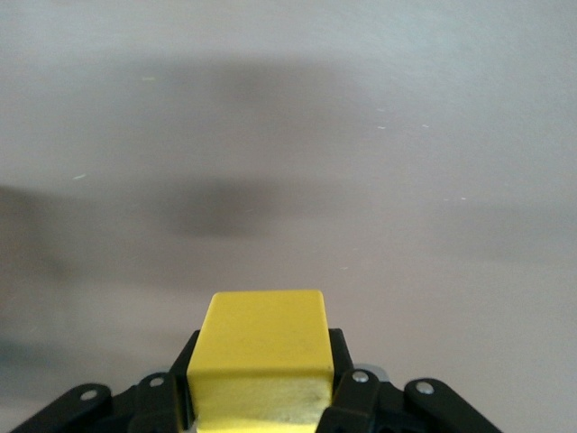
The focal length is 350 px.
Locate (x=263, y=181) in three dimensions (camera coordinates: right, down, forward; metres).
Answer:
(-0.027, -0.036, 0.350)

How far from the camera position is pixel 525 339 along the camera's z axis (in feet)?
1.27

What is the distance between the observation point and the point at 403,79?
0.30 meters

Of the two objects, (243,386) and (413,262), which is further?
(413,262)

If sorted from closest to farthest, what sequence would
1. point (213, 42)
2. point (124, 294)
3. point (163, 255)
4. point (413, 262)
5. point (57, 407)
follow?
1. point (57, 407)
2. point (213, 42)
3. point (413, 262)
4. point (163, 255)
5. point (124, 294)

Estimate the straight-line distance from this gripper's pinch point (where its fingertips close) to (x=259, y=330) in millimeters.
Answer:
41

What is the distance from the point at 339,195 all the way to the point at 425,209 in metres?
0.09

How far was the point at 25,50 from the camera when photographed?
0.33 m

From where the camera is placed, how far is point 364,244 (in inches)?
14.32

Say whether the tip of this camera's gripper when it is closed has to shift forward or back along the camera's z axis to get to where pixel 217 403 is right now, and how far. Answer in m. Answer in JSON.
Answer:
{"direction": "back", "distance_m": 0.049}

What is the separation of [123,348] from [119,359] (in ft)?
0.08

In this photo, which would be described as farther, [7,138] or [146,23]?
[7,138]

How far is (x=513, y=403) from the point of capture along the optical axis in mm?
425

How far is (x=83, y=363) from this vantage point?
49.1cm

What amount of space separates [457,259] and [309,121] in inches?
8.11

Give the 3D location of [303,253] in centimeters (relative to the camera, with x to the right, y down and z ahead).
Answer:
(1.4, 3.8, 37.7)

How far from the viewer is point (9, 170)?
381 mm

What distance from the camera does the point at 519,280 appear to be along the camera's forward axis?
1.174ft

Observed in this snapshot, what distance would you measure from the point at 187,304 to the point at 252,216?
14.9cm

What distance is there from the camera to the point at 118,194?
377 mm

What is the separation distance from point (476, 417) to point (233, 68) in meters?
0.31

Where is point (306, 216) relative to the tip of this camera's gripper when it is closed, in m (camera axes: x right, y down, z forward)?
(0.027, -0.061, 0.196)

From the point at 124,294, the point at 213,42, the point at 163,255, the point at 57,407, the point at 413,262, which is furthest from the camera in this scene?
the point at 124,294

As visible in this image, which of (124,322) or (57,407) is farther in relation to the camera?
(124,322)

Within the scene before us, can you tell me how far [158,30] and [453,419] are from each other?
0.35 metres

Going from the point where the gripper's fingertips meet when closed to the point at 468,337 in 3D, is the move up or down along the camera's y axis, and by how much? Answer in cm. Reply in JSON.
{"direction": "down", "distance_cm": 7.7}

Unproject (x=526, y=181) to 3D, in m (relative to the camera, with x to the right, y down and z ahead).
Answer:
(0.217, -0.033, 0.319)
